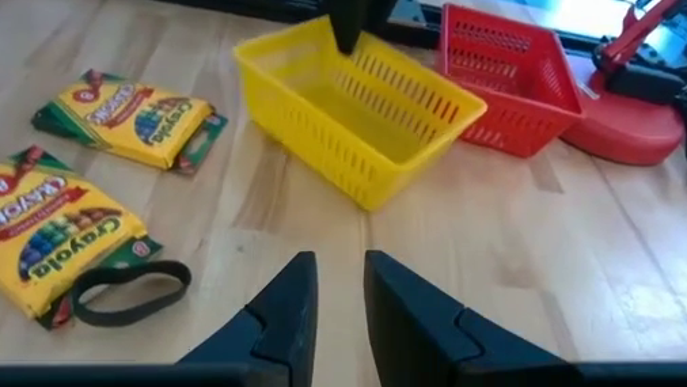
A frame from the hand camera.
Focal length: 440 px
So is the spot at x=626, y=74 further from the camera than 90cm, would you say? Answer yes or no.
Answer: No.
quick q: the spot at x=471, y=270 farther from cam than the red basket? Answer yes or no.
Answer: No.
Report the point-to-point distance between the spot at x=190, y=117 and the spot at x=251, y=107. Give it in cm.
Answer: I get 4.5cm.
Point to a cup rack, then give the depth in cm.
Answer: I'd need a view that shows the cup rack, and this one doesn't.
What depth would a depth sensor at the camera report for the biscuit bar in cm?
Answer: I don't see any biscuit bar in this image.
